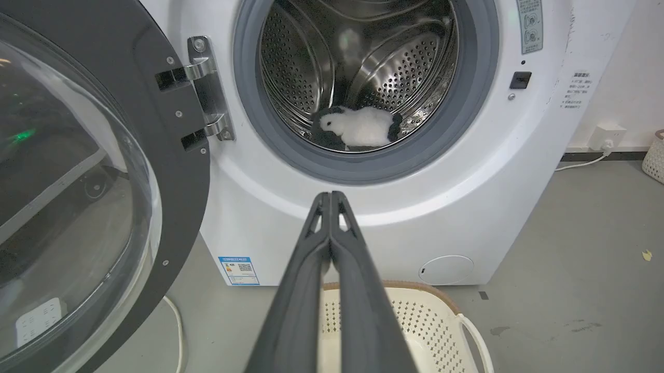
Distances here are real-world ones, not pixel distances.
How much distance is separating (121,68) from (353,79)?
29.7 centimetres

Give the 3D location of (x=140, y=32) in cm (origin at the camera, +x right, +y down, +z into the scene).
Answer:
(-18.1, -14.3, 23.7)

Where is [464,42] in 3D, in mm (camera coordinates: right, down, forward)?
(174, -176, 316)

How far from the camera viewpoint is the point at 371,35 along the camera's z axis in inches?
14.32

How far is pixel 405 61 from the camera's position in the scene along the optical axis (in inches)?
14.99

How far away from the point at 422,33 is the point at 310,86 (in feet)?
0.593

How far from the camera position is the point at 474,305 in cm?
56.1

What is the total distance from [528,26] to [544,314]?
0.593 metres

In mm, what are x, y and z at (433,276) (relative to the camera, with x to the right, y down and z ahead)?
(233, 215, 553)

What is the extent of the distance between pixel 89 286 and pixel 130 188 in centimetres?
12.5

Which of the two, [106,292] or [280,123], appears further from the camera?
[280,123]

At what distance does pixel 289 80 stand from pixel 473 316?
612 mm

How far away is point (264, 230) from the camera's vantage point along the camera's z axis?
47.9 centimetres

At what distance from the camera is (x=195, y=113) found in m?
0.309

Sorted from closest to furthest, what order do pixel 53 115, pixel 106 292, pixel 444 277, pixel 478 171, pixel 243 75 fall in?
pixel 53 115
pixel 106 292
pixel 243 75
pixel 478 171
pixel 444 277

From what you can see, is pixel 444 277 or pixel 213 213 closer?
pixel 213 213

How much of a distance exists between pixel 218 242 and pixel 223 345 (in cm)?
22.5

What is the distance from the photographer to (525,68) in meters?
0.314

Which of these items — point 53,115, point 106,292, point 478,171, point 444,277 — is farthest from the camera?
point 444,277

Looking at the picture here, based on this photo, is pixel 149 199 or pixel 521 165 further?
pixel 521 165

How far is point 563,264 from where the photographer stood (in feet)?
2.050

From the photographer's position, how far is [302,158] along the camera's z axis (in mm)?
410

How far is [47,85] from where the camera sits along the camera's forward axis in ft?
0.628
